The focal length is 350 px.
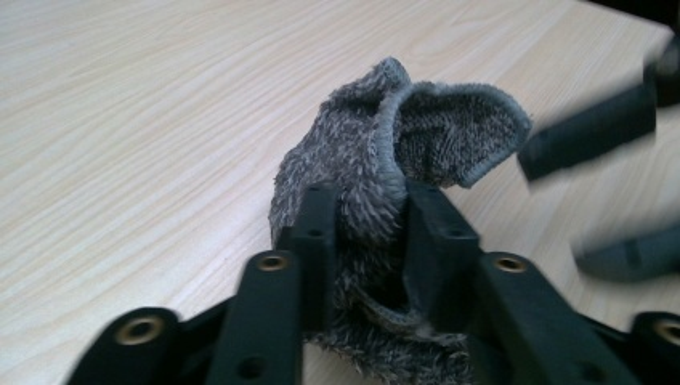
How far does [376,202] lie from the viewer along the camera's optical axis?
97mm

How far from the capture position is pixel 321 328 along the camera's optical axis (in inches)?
3.12

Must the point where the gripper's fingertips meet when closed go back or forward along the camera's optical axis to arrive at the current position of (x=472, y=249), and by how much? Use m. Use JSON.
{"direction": "back", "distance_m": 0.038}

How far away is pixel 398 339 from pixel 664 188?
0.701ft

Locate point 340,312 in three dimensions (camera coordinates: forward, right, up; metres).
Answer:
(0.113, 0.001, -0.039)

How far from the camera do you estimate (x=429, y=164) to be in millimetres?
143

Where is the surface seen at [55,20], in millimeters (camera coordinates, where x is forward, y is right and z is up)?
(307, -252, 153)

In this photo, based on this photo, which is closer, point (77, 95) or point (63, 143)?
point (63, 143)

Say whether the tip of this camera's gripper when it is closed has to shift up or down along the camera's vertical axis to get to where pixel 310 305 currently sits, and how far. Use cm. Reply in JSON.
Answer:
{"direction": "down", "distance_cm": 1.9}

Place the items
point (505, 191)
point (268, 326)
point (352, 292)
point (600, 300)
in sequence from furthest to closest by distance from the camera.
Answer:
point (505, 191) → point (600, 300) → point (352, 292) → point (268, 326)

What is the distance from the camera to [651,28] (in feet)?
1.09

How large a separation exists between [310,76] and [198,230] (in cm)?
15.0

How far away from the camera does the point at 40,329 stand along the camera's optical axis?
152 millimetres

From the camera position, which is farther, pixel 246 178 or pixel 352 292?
pixel 246 178

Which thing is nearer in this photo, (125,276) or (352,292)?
(352,292)

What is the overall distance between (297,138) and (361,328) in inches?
5.72

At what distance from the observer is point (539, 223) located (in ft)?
0.63

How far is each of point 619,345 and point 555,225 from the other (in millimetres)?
152

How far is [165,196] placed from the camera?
197mm

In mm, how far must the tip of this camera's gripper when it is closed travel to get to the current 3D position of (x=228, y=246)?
98

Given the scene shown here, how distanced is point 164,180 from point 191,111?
2.43 inches

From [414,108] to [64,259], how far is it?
0.601ft

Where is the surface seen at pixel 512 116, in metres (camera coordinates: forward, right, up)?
(0.128, 0.064, 0.028)

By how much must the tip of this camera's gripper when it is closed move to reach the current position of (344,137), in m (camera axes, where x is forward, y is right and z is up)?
(0.017, -0.009, 0.027)

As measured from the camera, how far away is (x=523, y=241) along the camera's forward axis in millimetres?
186

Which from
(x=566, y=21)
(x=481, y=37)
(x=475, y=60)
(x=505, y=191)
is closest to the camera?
(x=505, y=191)

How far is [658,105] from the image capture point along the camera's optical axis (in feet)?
0.35
